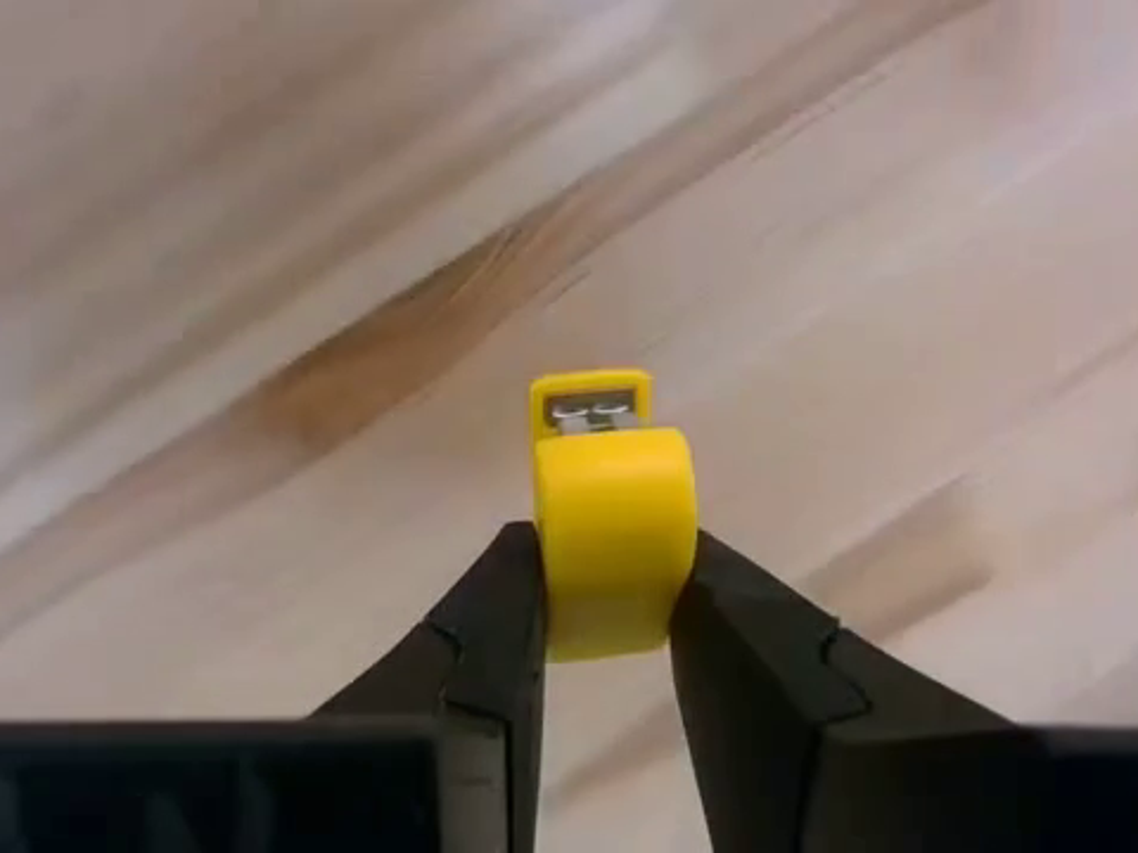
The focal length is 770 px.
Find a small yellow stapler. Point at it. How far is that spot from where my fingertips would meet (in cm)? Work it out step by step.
Where the fingertips would meet: at (600, 568), depth ≈ 11.0 cm
Small yellow stapler: at (610, 527), depth ≈ 8.4 cm
Forward = object depth − fingertip depth = 8.4 − 11.0 = -2.6 cm
Right of the fingertips ≈ -0.1 cm
Down from the fingertips ≈ -0.9 cm
Distance = √(forward² + right² + down²) = √((-2.6)² + (-0.1)² + (-0.9)²) = 2.8 cm
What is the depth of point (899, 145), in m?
0.132
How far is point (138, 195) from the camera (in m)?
0.105
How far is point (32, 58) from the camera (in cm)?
9.7
